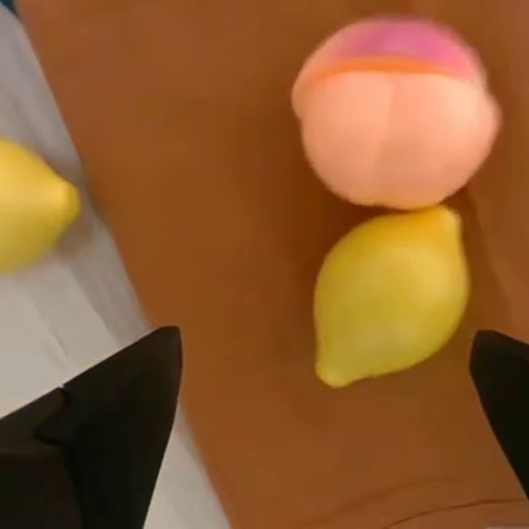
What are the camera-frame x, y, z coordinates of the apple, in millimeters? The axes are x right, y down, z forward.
(31, -39, 118)

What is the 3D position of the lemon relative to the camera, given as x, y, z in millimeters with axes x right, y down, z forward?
(31, 8, 132)

